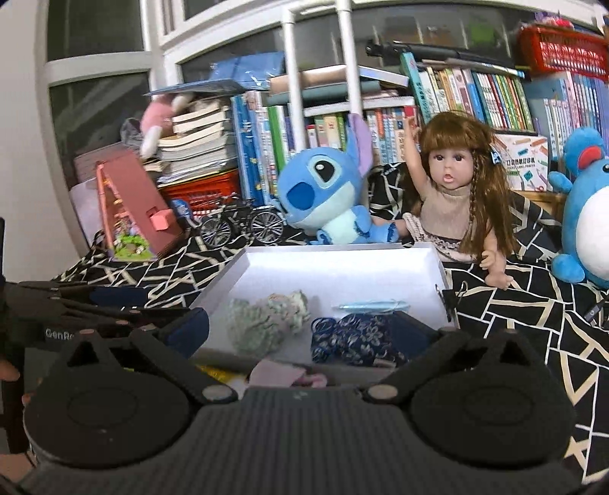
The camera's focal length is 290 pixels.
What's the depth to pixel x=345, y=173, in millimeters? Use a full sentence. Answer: Pixel x=345, y=173 appears at a camera distance of 409 mm.
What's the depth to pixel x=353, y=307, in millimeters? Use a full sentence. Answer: Pixel x=353, y=307 appears at a camera distance of 316 mm.
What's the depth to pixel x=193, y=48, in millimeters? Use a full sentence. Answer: Pixel x=193, y=48 appears at a camera distance of 692 mm.
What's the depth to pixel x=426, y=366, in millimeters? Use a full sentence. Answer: Pixel x=426, y=366 appears at a camera distance of 71 mm.
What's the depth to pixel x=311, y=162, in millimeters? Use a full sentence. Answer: Pixel x=311, y=162 appears at a camera distance of 413 mm.
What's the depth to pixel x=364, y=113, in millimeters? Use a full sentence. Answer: Pixel x=364, y=113 appears at a camera distance of 470 mm.
